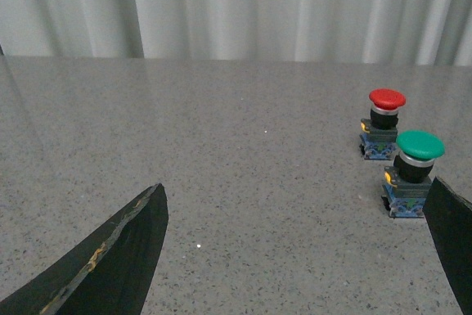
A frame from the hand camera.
Relative to the jaws, the side-to-side position of the red cap is 0.123 meters to the right.
From the lens, the green button is about 0.266 meters away.
Ignoring sideways offset, the red cap is ahead of the fingertips along the gripper's pointing direction by 0.233 meters.
The green button lies to the gripper's right.
